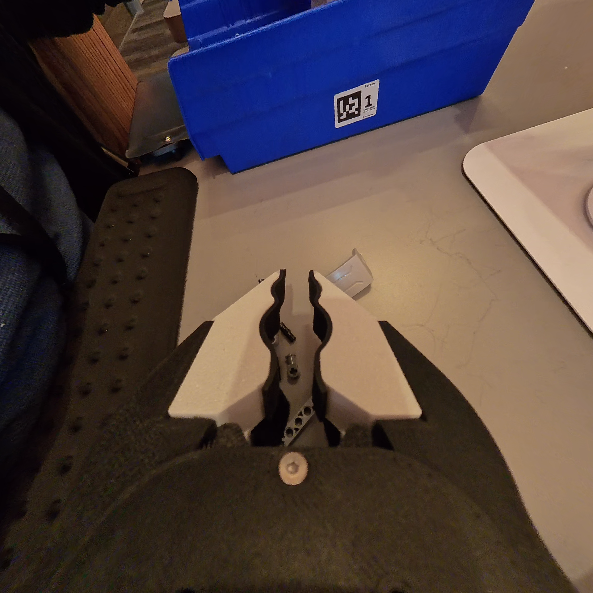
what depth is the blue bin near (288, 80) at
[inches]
Estimated at 7.7 inches.

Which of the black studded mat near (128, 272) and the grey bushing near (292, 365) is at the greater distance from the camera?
That's the black studded mat.

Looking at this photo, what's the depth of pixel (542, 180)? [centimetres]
19.2 centimetres.

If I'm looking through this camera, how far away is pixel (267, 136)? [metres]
It's about 0.234 metres away.

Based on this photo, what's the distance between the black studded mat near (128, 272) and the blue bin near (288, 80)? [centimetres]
Looks like 20.2 centimetres.

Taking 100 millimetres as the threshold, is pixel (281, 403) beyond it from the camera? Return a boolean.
True

